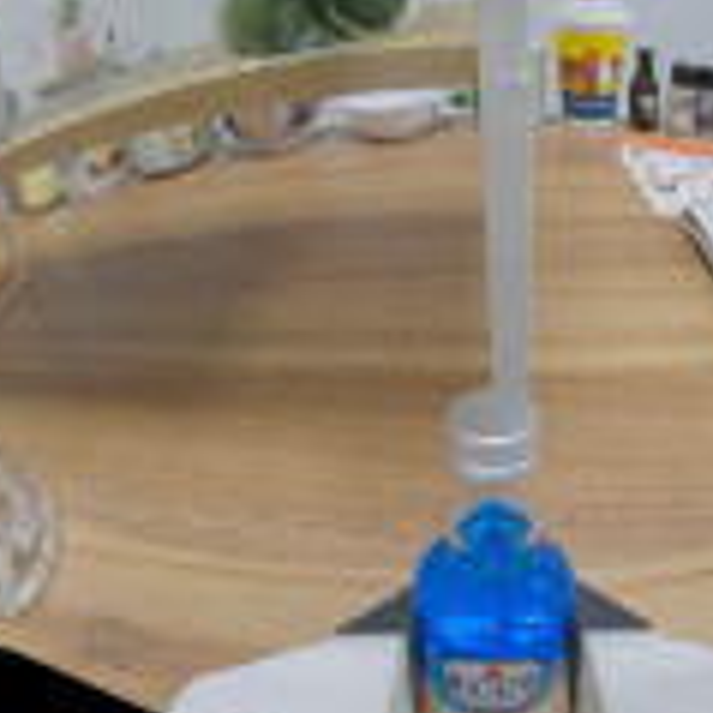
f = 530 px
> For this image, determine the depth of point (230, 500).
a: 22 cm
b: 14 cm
a
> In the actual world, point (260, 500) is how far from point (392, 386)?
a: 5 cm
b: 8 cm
b
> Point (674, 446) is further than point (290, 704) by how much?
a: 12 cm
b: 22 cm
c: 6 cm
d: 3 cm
a
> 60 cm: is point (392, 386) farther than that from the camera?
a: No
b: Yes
a
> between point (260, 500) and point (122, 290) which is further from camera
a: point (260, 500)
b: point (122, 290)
b
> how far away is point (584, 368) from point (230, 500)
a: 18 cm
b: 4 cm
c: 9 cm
a
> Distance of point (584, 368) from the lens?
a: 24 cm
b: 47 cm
a
